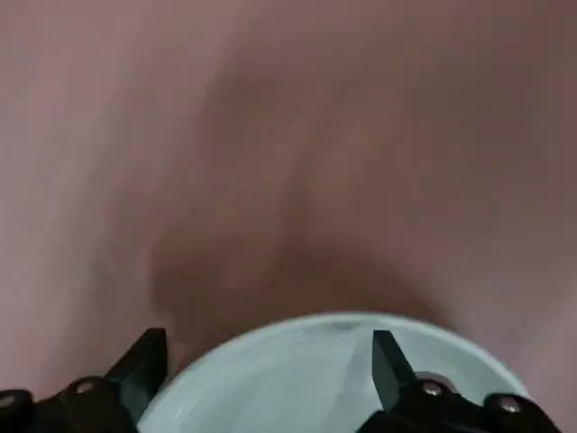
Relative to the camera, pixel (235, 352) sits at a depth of 15 centimeters.
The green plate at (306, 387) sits 16 centimeters from the camera.
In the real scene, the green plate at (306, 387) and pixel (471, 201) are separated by 11 centimeters, point to point.
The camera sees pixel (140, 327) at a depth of 16 centimeters.
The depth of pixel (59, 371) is 16 centimeters.
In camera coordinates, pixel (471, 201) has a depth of 16 centimeters.
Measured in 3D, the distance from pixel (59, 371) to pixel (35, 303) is 3 centimeters.
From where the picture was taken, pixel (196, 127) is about 14 centimeters away.
